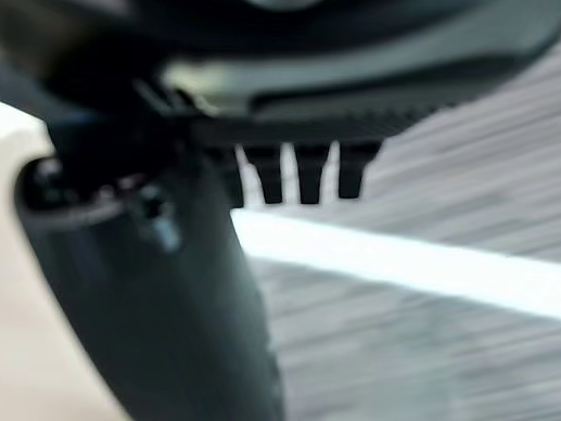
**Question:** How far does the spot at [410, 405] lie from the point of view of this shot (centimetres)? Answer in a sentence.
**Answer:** Relative to the camera, the spot at [410, 405] sits at a depth of 52.2 centimeters.

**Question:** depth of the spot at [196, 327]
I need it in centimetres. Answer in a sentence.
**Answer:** From the viewpoint of this photo, the spot at [196, 327] is 8.3 centimeters away.

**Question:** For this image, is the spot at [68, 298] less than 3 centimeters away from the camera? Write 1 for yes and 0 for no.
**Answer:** 0

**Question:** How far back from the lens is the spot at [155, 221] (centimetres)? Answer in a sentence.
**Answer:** The spot at [155, 221] lies at roughly 6.9 centimeters from the camera.

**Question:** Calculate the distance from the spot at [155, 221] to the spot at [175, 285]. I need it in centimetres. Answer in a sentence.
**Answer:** The Euclidean distance from the spot at [155, 221] to the spot at [175, 285] measures 1.6 centimeters.

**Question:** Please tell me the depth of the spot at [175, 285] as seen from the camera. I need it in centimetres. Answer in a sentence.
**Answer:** The camera is separated from the spot at [175, 285] by 7.6 centimeters.

